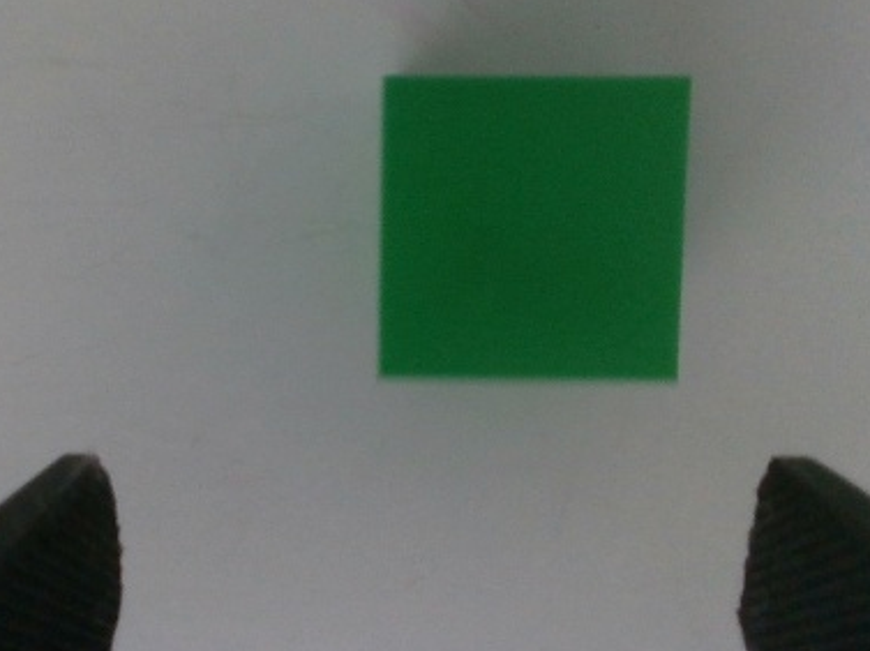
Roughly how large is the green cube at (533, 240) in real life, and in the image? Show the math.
True span: about 4.7 cm
Edges: (531, 378), (536, 80)
Apparent span = sqrt((536 - 531)^2 + (378 - 80)^2) = 298 px
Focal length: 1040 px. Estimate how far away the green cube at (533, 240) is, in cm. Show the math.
Distance from the camera = focal length * true span / apparent span = 1040 * 4.7 / 298 = 16.4 cm
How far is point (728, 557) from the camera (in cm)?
22.0
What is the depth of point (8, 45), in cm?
21.4
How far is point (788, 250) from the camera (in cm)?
21.3
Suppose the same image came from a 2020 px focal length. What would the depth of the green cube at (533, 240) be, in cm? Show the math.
Distance from the camera = focal length * true span / apparent span = 2020 * 4.7 / 298 = 31.9 cm
